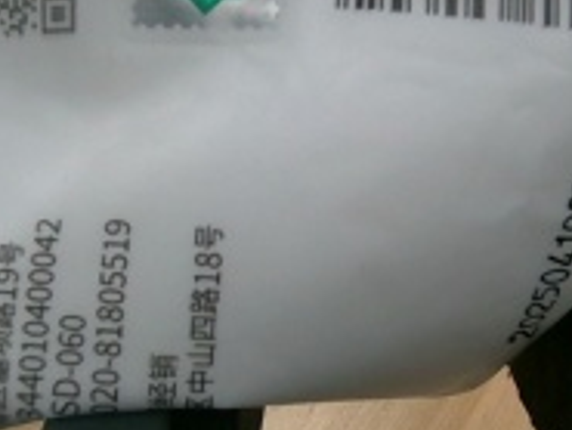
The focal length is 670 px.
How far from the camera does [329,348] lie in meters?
0.060

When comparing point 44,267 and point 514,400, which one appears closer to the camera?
point 44,267

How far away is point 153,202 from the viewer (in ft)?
0.184

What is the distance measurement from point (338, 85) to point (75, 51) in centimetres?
2.2

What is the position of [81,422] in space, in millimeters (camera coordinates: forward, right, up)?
(59, -18, -18)

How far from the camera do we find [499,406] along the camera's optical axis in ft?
0.634

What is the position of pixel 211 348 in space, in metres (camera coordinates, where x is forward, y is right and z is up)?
(0.058, -0.006, -0.011)

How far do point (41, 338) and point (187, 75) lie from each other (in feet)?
0.082

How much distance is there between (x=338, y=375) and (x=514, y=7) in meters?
0.037

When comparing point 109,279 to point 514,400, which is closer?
point 109,279

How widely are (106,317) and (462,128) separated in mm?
34

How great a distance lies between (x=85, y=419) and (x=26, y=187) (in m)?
0.021

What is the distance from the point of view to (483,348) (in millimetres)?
64

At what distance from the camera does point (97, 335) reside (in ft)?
0.186

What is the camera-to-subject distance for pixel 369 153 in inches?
2.18

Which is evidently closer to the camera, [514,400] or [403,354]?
[403,354]

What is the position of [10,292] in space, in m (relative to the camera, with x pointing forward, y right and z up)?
(0.056, -0.022, -0.006)

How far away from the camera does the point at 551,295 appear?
0.063m

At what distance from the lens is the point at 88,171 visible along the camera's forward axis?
2.24 inches

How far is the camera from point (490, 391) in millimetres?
198

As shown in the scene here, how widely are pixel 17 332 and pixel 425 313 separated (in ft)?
0.114
